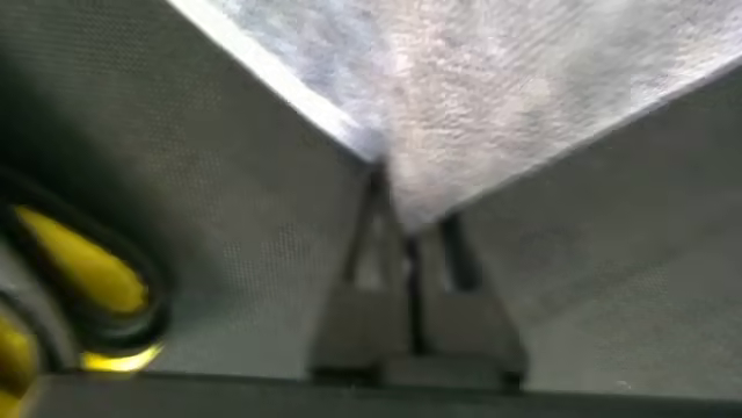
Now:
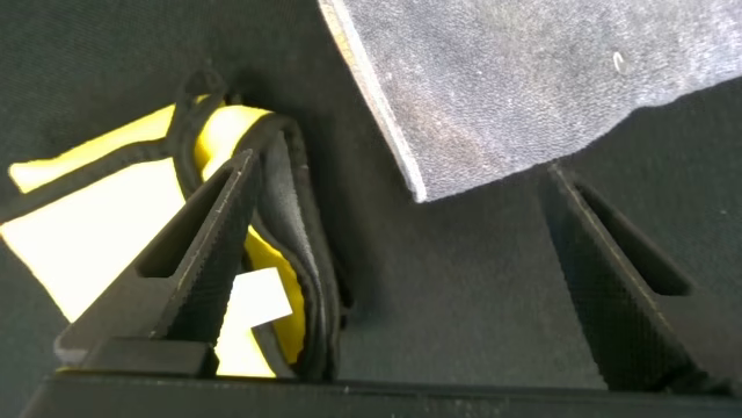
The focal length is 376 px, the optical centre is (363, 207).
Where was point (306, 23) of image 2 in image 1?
out of view
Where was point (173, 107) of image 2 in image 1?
out of view
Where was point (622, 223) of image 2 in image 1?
on the gripper
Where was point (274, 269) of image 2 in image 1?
out of view
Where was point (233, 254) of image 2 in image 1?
on the gripper
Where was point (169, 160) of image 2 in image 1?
out of view
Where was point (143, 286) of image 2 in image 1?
on the gripper
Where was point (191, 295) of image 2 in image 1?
on the gripper
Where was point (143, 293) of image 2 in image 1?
on the gripper
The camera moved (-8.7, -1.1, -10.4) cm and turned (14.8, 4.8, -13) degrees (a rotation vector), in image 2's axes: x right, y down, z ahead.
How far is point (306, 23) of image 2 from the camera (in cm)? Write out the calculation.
Match in image 1: out of view, so can't triangulate
Depth by eye ~ 19.9 cm
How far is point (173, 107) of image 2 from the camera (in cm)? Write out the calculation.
Match in image 1: out of view, so can't triangulate
Depth by eye ~ 18.1 cm
